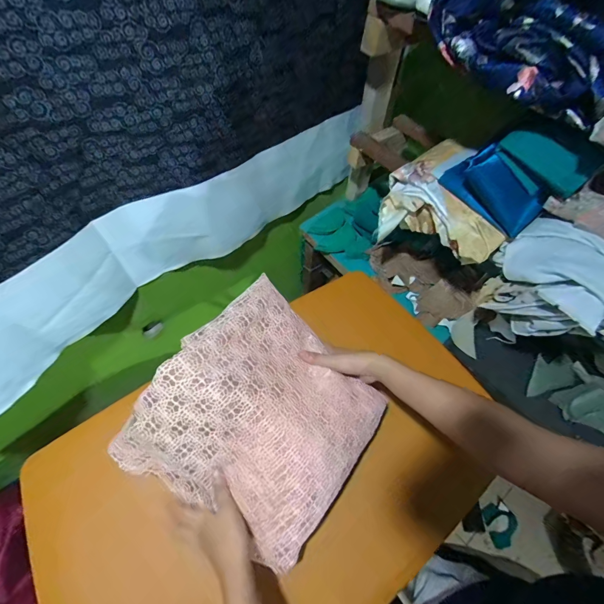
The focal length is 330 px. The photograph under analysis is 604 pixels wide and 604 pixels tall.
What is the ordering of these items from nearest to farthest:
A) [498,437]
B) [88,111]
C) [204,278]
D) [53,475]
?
1. [498,437]
2. [88,111]
3. [53,475]
4. [204,278]

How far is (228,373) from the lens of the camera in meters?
0.415

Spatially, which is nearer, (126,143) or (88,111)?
(88,111)

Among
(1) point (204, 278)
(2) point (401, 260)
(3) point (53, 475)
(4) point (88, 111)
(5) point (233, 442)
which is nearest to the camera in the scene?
(5) point (233, 442)

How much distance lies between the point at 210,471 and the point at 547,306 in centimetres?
57.7

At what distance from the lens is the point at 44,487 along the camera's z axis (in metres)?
0.533

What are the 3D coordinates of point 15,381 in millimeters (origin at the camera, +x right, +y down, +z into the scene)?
(-577, 160, 658)

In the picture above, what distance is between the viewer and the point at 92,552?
1.748 feet

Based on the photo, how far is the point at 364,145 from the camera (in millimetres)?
773

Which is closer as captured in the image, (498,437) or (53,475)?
(498,437)

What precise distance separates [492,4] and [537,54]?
0.086 metres

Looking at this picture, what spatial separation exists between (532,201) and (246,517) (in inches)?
25.17

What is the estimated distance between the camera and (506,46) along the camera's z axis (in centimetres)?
42.6

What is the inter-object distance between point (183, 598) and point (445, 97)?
1261 mm

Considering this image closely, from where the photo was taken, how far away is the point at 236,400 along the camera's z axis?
406mm

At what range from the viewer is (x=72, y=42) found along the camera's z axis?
42.5 centimetres

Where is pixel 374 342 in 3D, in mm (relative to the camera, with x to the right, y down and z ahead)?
(165, 93, 746)

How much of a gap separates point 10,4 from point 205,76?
0.244 m

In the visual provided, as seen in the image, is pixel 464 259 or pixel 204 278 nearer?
pixel 464 259

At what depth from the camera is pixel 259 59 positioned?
583 mm

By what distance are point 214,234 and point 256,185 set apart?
162 millimetres

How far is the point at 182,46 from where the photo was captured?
1.628 feet

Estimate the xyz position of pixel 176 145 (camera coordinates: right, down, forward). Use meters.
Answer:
(-0.230, -0.287, 0.598)
